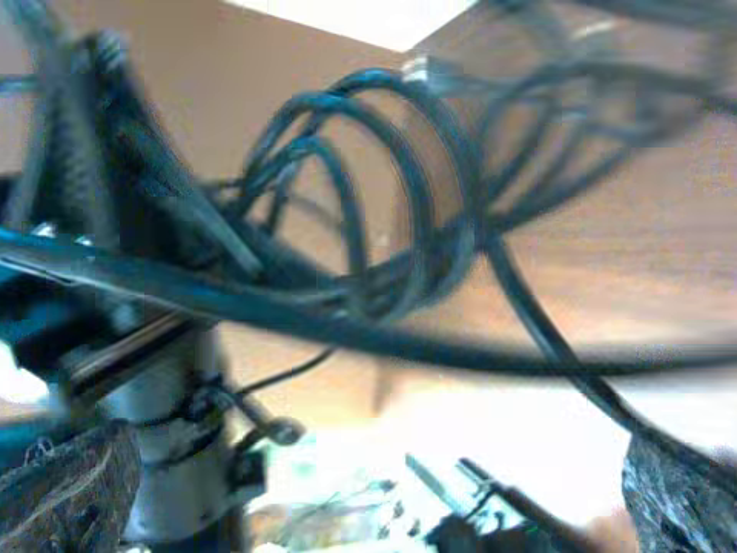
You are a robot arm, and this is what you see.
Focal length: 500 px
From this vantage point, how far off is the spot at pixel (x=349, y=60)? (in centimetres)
Approximately 101.3 centimetres.
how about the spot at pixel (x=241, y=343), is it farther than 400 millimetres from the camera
Yes.
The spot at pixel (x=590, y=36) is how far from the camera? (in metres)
Approximately 0.591 metres.
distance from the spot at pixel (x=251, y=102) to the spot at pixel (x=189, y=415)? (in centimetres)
Approximately 84.4 centimetres.
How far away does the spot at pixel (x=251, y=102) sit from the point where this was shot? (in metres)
Approximately 0.947 metres.
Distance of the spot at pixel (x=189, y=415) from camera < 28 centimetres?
Yes.
